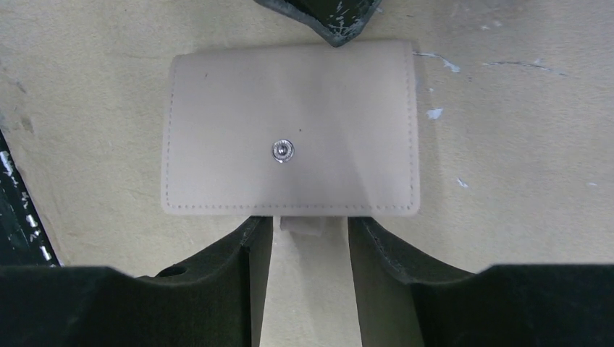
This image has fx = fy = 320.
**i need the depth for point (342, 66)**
0.130 m

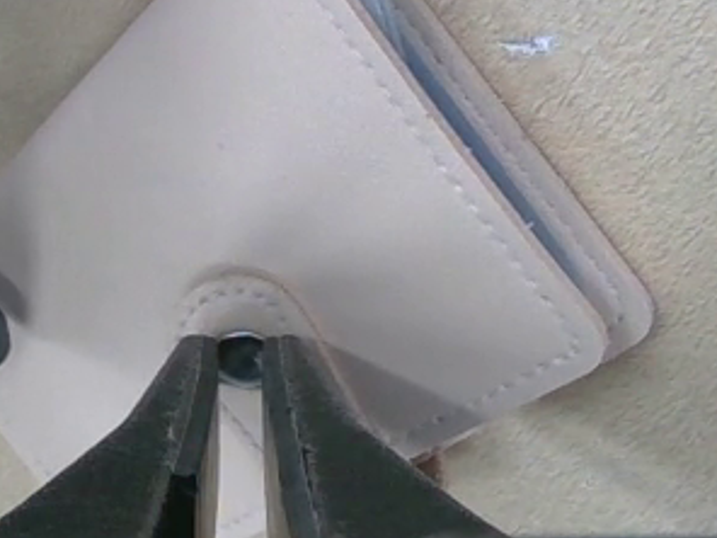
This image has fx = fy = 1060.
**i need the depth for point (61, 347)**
0.174 m

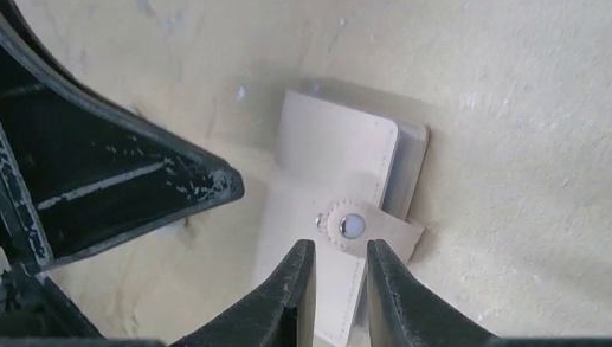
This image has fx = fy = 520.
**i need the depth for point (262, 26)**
0.287 m

